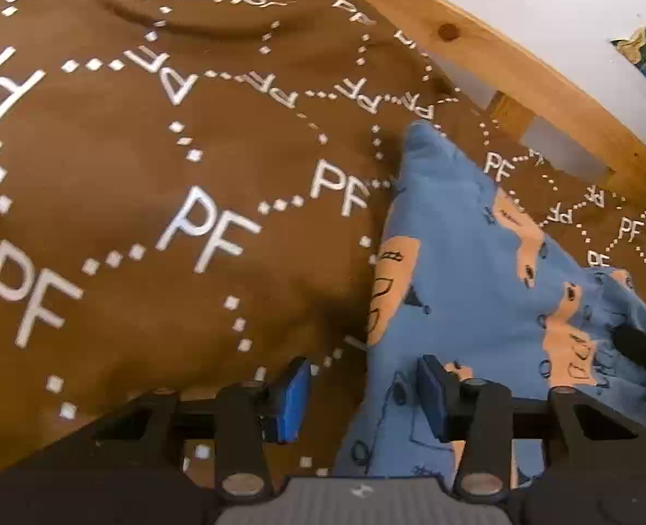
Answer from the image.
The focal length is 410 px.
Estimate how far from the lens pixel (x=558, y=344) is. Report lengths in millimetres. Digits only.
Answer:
194
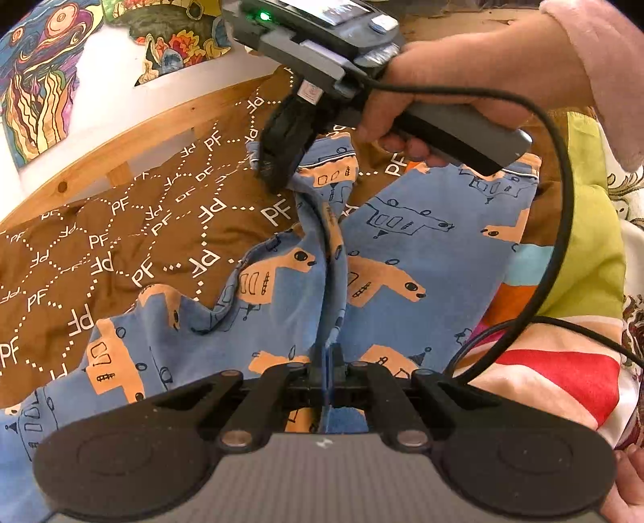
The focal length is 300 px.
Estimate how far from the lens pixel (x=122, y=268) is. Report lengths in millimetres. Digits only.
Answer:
262
